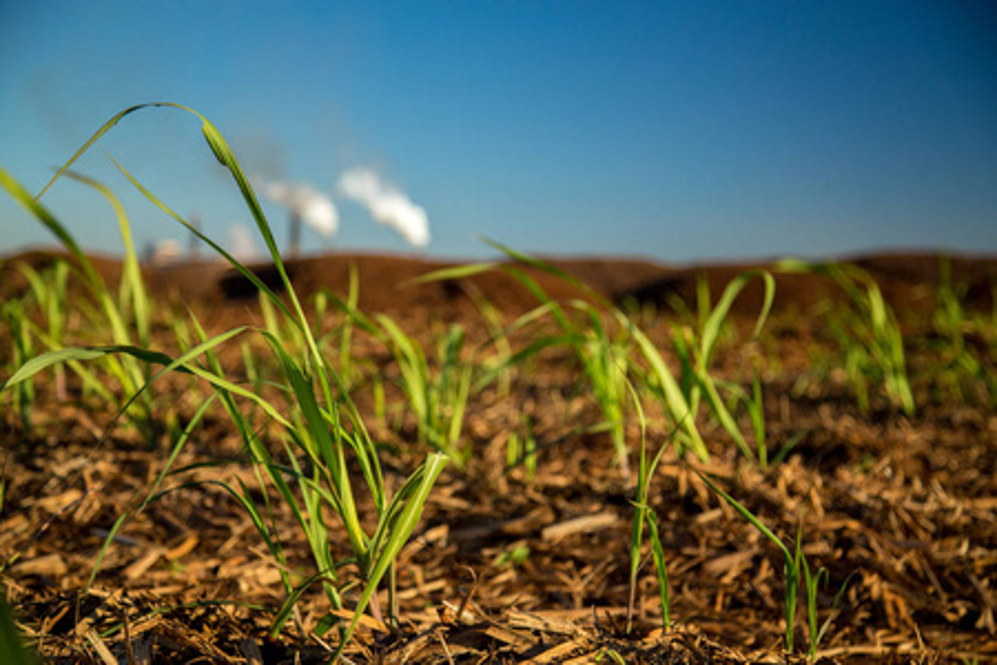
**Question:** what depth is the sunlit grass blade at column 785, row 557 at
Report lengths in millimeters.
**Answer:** 754 millimeters

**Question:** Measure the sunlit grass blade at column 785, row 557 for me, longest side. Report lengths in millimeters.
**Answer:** 189 millimeters

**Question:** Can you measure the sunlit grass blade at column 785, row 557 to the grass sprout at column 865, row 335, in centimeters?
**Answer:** 104.4 centimeters

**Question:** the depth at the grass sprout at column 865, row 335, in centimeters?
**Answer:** 163.5 centimeters

